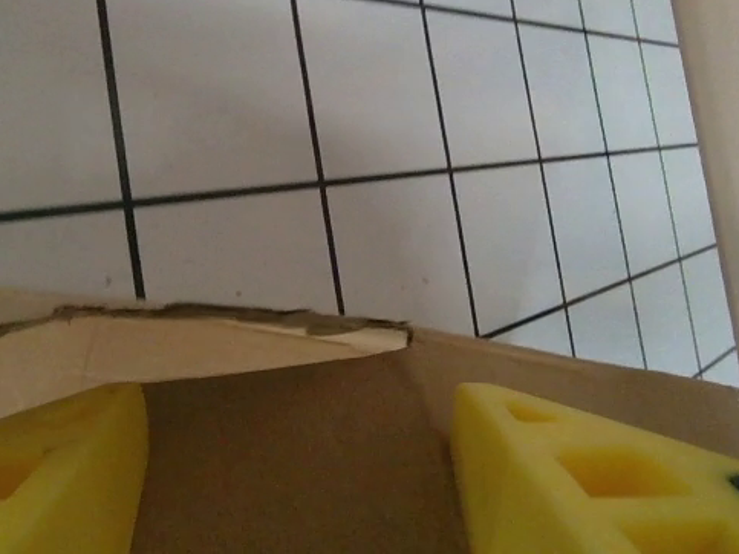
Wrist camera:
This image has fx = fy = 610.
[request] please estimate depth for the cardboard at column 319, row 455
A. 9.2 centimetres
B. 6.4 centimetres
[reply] A. 9.2 centimetres
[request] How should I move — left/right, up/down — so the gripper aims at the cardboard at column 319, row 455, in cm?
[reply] 0.3 centimetres to the right, then 0.5 centimetres down.
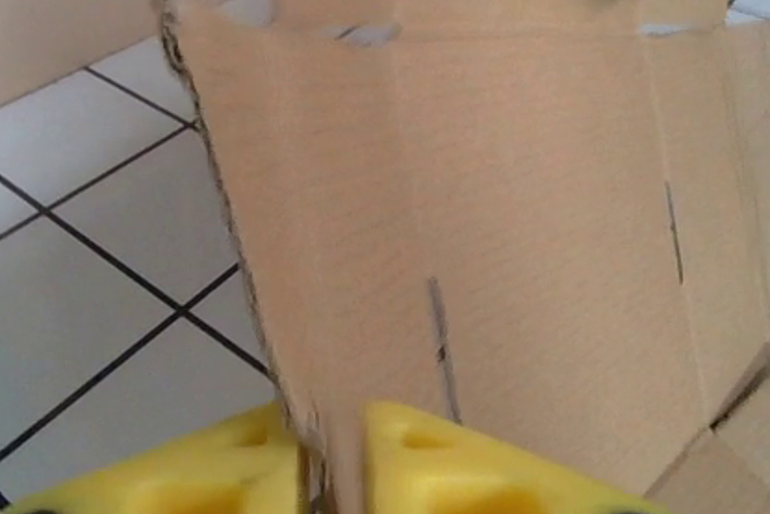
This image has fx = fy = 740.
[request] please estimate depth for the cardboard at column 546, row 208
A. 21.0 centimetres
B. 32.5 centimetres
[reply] A. 21.0 centimetres
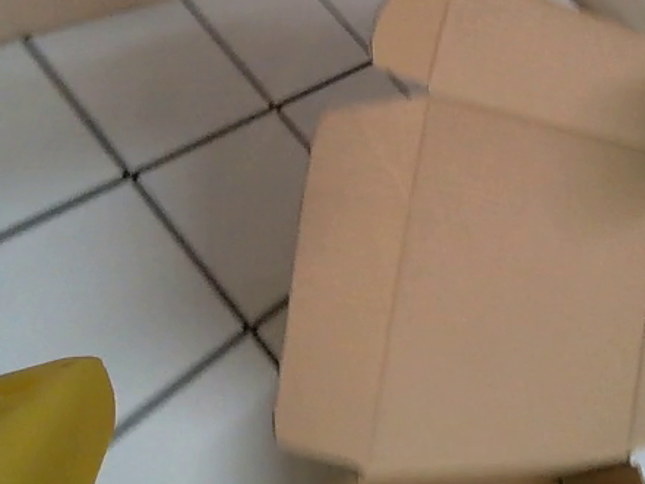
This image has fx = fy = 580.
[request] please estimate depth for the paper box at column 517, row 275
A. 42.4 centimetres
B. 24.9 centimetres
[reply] B. 24.9 centimetres
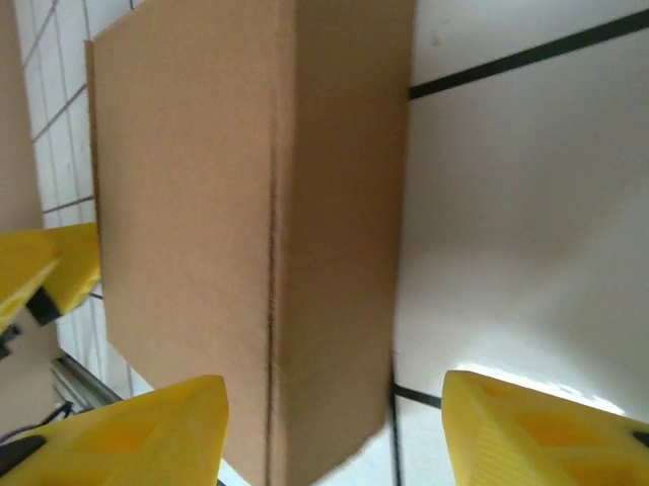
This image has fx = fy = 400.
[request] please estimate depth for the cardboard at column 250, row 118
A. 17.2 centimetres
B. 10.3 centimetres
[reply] B. 10.3 centimetres
